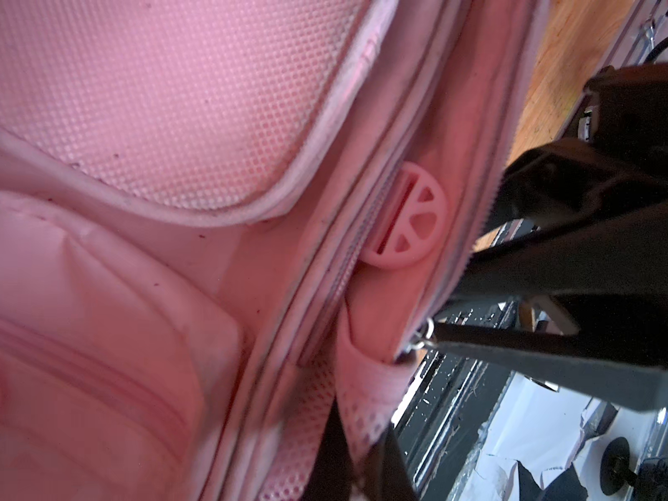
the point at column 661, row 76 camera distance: 7.3 centimetres
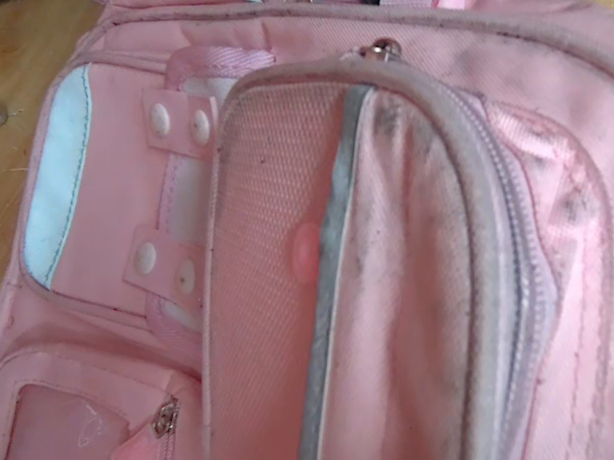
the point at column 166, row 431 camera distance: 26.4 centimetres
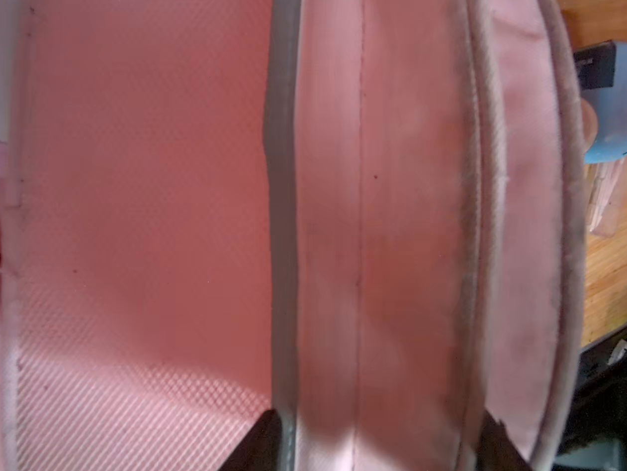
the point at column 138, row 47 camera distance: 12.7 centimetres
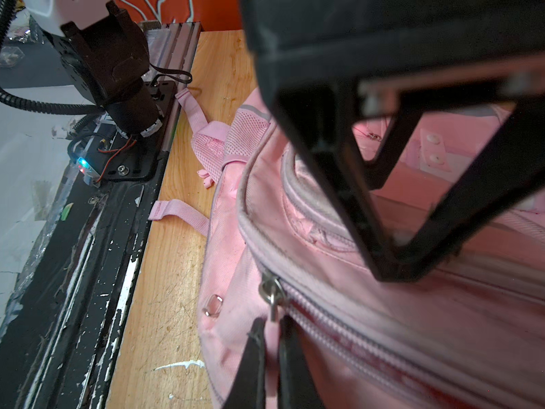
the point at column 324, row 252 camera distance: 9.9 centimetres
